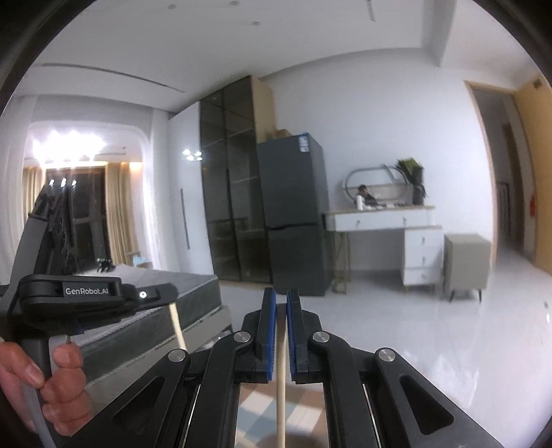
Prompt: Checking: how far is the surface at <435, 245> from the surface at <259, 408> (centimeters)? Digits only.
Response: 163.6

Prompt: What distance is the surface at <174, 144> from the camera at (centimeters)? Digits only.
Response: 237.6

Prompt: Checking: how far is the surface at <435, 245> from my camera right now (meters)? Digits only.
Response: 1.359

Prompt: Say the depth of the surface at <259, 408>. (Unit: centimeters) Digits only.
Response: 38.4

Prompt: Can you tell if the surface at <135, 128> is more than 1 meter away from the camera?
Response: Yes.

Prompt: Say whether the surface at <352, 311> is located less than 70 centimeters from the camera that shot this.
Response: No.

